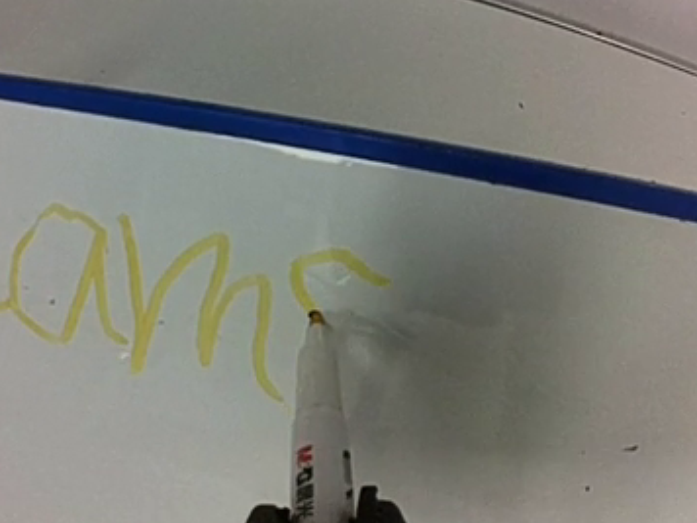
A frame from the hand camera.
Input: From where this photo was taken, how far away is the white marker pen at (x=320, y=447)?
Output: 11.0cm
Input: From the camera's point of view, which is nearer: pixel (x=437, y=134) or pixel (x=112, y=255)?
Output: Pixel (x=112, y=255)
Input: Checking: how far is pixel (x=263, y=443) from my camera right now?
Output: 16.9cm
Input: Tell me which of pixel (x=357, y=18) and pixel (x=4, y=204) is more distant from the lens.
Output: Pixel (x=357, y=18)
Input: Please give distance of the white marker pen at (x=320, y=447) from pixel (x=357, y=18).
Output: 41.7cm
